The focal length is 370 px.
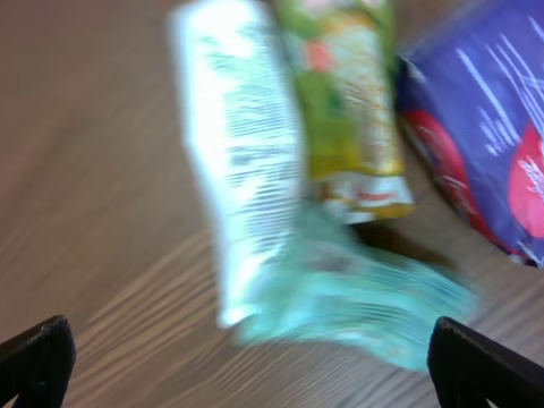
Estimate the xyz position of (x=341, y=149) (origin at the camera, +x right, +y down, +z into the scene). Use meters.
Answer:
(0.038, -0.030, 0.203)

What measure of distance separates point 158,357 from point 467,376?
247 mm

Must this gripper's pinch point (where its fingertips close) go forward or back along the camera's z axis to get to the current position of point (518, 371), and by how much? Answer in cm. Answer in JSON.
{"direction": "back", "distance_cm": 2.6}

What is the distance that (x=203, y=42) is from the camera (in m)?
0.195

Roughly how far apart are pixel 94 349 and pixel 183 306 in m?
0.084

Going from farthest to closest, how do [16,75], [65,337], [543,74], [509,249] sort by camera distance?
[16,75], [509,249], [543,74], [65,337]

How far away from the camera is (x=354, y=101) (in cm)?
19.1

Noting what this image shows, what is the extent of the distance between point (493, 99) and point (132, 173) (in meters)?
0.218

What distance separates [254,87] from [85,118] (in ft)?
0.424

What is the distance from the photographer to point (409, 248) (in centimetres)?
25.0

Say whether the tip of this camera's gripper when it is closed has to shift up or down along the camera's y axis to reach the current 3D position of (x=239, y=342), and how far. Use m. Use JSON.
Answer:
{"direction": "down", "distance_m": 0.068}

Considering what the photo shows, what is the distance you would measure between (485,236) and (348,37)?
0.414 feet

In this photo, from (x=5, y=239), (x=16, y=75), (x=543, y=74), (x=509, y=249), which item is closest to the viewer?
(x=543, y=74)

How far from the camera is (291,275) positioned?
0.236 metres

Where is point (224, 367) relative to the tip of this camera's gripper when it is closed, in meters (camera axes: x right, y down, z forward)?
(-0.029, 0.088, 0.179)

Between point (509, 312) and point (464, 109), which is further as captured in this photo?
point (509, 312)

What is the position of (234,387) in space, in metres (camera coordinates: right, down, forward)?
(-0.029, 0.138, 0.276)

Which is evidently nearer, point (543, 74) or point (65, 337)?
point (65, 337)

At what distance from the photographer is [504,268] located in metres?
0.248

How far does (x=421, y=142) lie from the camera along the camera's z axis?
8.16 inches

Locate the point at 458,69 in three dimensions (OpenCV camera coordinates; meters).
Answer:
(0.088, -0.064, 0.178)

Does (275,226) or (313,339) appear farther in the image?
(313,339)

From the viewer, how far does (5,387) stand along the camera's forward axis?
67 millimetres

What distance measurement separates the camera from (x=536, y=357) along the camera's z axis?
257 millimetres

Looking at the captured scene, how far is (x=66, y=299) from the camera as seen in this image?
273 mm

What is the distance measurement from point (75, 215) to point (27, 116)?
0.078 m

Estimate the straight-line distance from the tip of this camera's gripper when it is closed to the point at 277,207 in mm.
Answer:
127
